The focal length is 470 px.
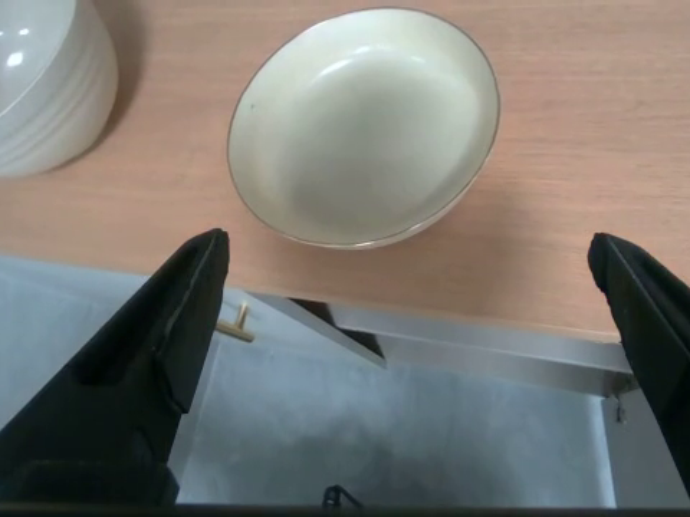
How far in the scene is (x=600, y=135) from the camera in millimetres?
218

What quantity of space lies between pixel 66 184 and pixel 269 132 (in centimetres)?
13.6

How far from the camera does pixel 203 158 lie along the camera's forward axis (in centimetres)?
28.2

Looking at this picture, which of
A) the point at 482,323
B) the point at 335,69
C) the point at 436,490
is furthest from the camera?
the point at 436,490

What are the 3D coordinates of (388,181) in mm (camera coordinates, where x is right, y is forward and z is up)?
(23, 241, 39)

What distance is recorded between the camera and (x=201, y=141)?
0.288m

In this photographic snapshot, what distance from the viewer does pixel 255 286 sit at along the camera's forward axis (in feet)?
0.791

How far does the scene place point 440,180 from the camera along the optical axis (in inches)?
9.16

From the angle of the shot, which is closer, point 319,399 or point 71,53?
point 71,53

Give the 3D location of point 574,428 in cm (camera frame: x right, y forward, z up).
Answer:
(41.9, 83.5, -31.1)

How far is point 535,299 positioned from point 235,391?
0.976 metres

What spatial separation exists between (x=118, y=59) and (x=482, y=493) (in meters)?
0.871

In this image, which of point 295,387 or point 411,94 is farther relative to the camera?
point 295,387

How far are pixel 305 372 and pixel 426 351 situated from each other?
1.008 ft

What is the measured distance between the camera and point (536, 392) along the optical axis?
0.876 meters

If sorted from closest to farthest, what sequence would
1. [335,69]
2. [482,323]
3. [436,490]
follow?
[482,323] → [335,69] → [436,490]

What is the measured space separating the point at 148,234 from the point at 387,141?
0.142m

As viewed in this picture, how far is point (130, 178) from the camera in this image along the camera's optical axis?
0.292 metres

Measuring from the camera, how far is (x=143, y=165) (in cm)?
29.3

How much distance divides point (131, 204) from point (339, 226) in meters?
0.130

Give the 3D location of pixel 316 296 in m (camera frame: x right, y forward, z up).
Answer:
(-0.013, 0.230, -0.018)

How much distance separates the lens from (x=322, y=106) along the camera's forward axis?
0.890 ft
